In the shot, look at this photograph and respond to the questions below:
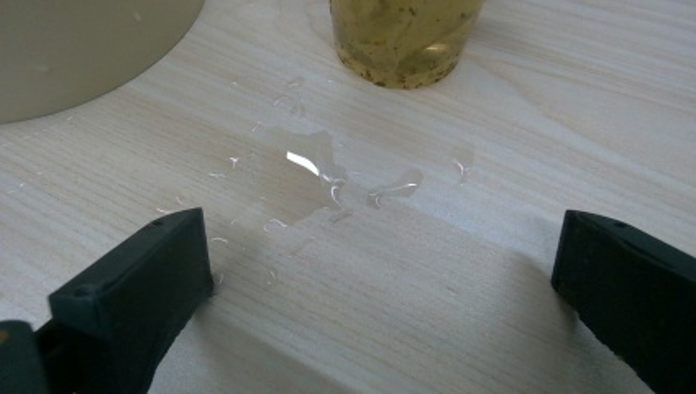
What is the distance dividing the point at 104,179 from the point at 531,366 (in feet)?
0.449

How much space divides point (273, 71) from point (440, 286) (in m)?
0.098

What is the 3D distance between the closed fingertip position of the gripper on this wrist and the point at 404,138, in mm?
29

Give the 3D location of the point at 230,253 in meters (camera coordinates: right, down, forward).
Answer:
(-0.034, 0.017, 0.104)

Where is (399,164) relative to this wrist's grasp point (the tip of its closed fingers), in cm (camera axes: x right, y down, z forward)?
(0.8, -1.7, 0.4)

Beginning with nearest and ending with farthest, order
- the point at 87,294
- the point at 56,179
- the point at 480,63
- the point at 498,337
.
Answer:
the point at 87,294
the point at 498,337
the point at 56,179
the point at 480,63

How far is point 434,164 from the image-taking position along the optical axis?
11.6 centimetres

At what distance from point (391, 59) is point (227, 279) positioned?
0.287ft

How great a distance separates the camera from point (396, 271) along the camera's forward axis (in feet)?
0.331

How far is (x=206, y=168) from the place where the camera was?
116mm

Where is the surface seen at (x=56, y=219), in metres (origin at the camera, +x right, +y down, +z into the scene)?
(-0.089, 0.007, 0.109)

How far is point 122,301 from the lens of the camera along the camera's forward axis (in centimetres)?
5.7

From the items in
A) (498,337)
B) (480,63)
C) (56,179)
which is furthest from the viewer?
(480,63)

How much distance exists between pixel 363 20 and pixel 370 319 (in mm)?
89

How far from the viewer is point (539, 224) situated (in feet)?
0.350

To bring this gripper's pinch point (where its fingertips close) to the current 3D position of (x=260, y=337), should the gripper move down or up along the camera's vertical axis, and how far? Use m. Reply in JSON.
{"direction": "down", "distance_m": 0.030}

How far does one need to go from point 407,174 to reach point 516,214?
0.035m

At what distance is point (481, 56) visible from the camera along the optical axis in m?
0.139

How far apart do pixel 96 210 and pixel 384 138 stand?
0.095m

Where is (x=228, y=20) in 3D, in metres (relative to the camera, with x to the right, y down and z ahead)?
(-0.050, -0.074, 0.149)

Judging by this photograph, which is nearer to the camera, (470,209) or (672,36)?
(470,209)

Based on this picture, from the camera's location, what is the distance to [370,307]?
96 millimetres

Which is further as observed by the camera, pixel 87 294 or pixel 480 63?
pixel 480 63

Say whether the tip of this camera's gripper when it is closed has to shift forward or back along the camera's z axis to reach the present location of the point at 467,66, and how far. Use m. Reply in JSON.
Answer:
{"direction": "forward", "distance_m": 0.024}

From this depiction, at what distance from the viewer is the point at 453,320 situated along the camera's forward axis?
95 millimetres

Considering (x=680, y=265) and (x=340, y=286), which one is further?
(x=340, y=286)

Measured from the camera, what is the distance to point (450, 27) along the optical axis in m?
0.111
